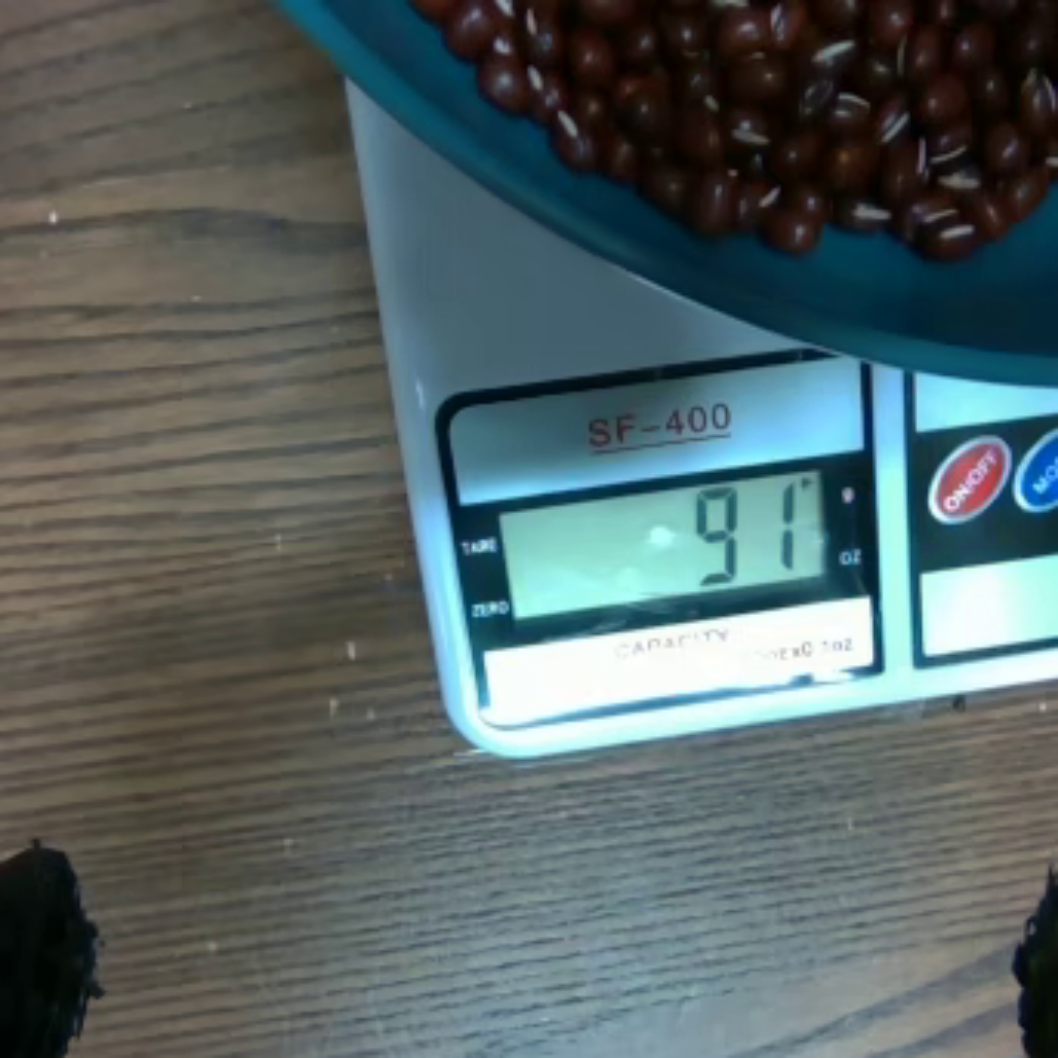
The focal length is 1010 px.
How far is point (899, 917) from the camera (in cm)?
19.4
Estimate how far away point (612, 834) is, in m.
0.188
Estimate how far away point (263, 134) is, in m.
0.166
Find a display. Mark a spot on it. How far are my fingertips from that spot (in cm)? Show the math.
Where the fingertips would meet: pixel (569, 913), depth ≈ 9.5 cm
Display: pixel (710, 538), depth ≈ 16.2 cm
Forward = object depth - fingertip depth = 16.2 - 9.5 = 6.7 cm
Right of the fingertips ≈ 2.2 cm
Down from the fingertips ≈ -3.7 cm
Distance = √(forward² + right² + down²) = √(6.7² + 2.2² + (-3.7)²) = 8.0 cm
